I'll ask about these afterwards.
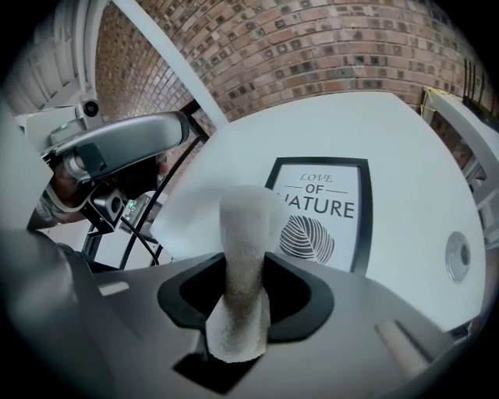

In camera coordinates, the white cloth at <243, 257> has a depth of 8.8 cm.
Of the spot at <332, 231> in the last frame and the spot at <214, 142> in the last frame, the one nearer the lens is the spot at <332, 231> in the last frame.
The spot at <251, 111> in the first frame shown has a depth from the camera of 70.2 cm.
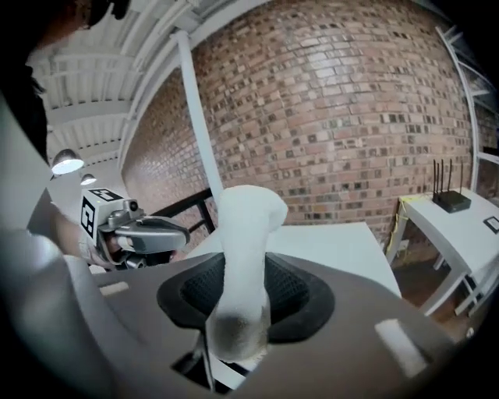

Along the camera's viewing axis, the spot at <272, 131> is 68.0 cm out.
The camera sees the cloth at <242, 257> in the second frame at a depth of 9.7 cm.
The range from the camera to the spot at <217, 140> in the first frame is 48.4 cm.
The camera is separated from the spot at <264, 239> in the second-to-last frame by 9.4 cm.
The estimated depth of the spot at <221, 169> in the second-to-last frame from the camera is 32.1 cm.
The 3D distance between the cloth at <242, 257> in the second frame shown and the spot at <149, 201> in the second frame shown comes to 302.4 cm.
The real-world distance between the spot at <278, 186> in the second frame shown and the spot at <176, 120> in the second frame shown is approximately 123.1 cm.
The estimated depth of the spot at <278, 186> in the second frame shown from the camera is 78.9 cm.
